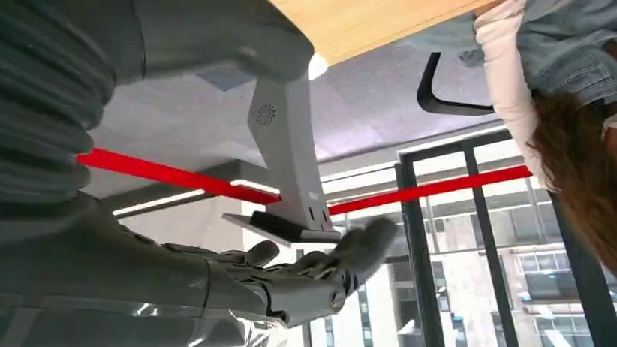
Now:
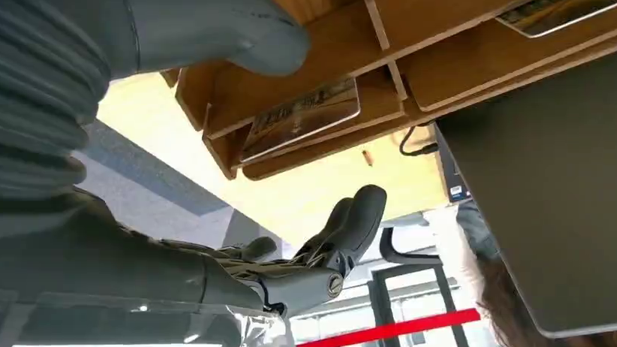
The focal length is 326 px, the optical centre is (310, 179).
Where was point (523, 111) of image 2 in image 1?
out of view
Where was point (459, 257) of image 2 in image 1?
[512, 90]
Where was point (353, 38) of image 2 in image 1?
out of view
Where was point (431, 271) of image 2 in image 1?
[462, 154]
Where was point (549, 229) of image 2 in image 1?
out of view
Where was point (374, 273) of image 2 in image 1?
[402, 155]
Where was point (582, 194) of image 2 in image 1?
out of view
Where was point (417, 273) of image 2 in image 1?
[447, 156]
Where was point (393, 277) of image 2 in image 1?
[422, 160]
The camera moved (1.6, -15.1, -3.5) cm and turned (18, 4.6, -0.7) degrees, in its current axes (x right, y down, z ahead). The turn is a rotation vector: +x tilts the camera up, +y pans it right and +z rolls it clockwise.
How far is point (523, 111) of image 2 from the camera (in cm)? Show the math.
In image 1: out of view, so can't triangulate
Estimated depth ≈ 29.2 cm
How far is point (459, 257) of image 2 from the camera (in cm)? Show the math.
In image 1: (512, 90)
Lens distortion: small
Without the rotation = (512, 90) rotated by (-18, -4.6, 0.7) degrees = (472, 198)
Parallax in y = 198 - 257 = -59 px
Pixels from centre = 198 - 179 = 19 px
Depth = (focal length × move down - pixels from centre × move ahead) / parallax = (326 × (-15.1) - 19 × (-3.5)) / (-59) = (-4922.6 - (-66.5)) / (-59) = -4856.1 / (-59) = 82.3 cm
